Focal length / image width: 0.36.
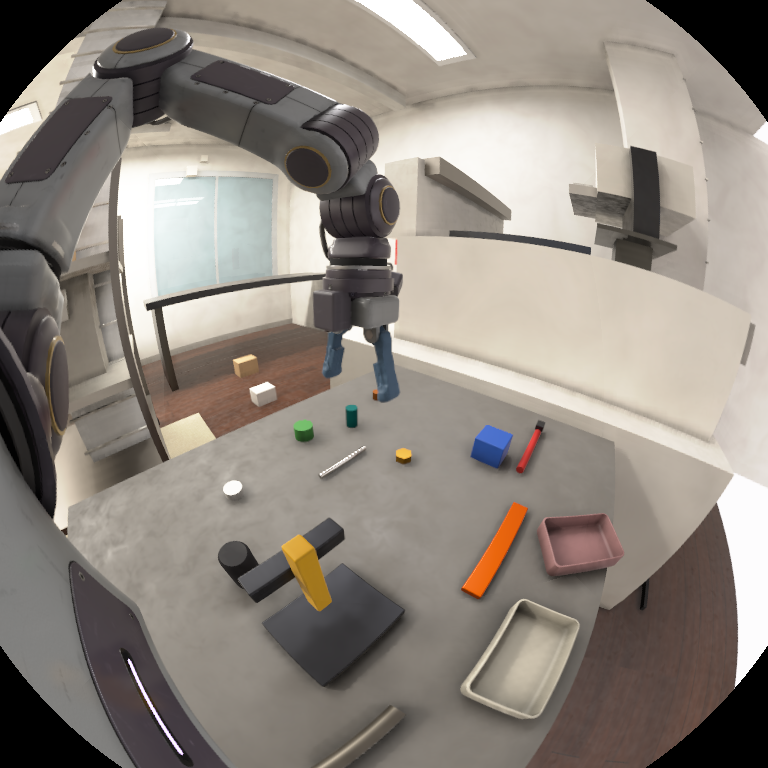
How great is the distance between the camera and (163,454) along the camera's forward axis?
3.103ft

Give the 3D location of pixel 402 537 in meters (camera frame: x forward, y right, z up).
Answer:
(0.351, 0.026, -0.214)

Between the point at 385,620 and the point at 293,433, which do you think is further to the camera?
the point at 293,433

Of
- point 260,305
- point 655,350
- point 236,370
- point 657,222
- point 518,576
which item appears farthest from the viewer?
point 260,305

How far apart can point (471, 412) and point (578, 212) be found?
1.486m

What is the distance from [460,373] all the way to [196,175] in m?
4.359

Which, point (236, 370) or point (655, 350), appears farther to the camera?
point (236, 370)

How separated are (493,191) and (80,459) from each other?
3.736 metres

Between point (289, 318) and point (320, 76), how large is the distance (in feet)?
12.568

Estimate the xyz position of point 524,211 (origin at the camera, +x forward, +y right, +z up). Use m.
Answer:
(1.914, 1.231, 1.511)

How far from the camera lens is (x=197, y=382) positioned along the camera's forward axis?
247.0cm

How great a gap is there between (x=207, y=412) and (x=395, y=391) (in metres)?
2.254

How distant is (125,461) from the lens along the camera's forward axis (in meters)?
1.001

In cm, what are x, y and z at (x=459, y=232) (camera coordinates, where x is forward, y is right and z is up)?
(101.0, 31.1, 62.4)

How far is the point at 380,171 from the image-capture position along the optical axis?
2644mm

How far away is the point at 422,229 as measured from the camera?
3.307ft

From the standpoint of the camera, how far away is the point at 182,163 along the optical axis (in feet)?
7.399

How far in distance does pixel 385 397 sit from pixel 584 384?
0.763 meters

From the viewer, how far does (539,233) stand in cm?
191.1

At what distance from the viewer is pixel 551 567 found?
0.870 ft

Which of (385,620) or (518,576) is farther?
(518,576)

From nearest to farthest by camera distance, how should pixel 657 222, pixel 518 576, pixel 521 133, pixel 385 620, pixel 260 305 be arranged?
pixel 385 620, pixel 518 576, pixel 657 222, pixel 521 133, pixel 260 305

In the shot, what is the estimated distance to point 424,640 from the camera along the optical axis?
0.699ft
